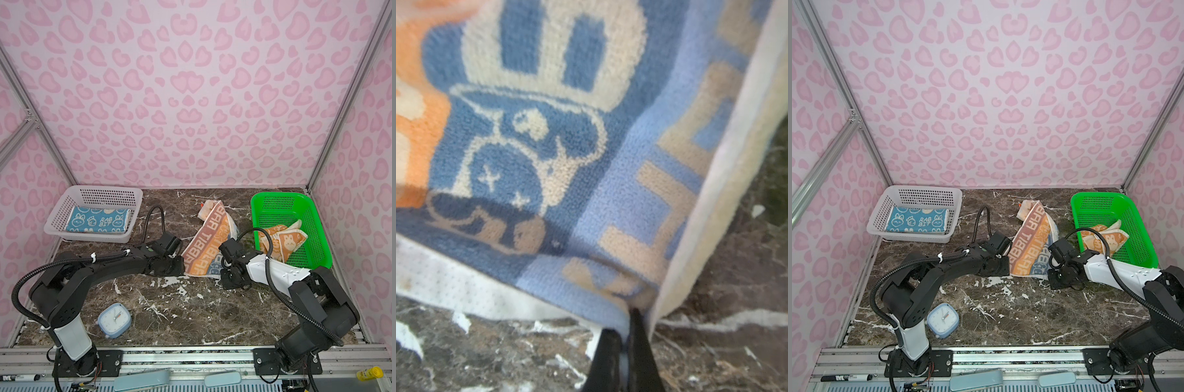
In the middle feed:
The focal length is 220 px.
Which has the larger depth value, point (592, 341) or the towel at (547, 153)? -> point (592, 341)
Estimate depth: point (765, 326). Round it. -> 3 in
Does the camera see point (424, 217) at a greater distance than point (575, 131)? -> yes
